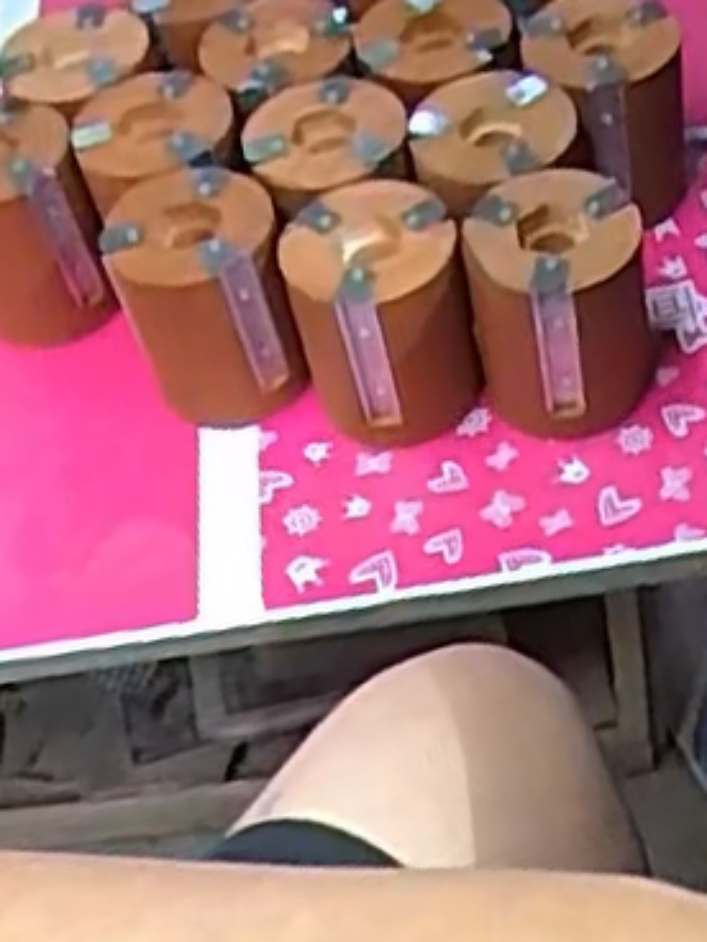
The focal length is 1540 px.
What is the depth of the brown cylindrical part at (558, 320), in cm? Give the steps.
Endpoints: (558, 167), (558, 438)
True span ≈ 12.7 cm
Apparent span = 438 - 167 = 271 px
Distance from the camera = focal length · true span / apparent span = 1540 · 12.7 / 271 = 72.2 cm
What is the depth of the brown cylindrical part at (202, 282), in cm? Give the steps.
Endpoints: (177, 169), (225, 428)
True span ≈ 12.7 cm
Apparent span = √((225 - 177)² + (428 - 169)²) = 263 px
Distance from the camera = focal length · true span / apparent span = 1540 · 12.7 / 263 = 74.4 cm
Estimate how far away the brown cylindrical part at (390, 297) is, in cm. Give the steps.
Endpoints: (347, 185), (421, 443)
True span ≈ 12.7 cm
Apparent span = √((421 - 347)² + (443 - 185)²) = 268 px
Distance from the camera = focal length · true span / apparent span = 1540 · 12.7 / 268 = 73.0 cm
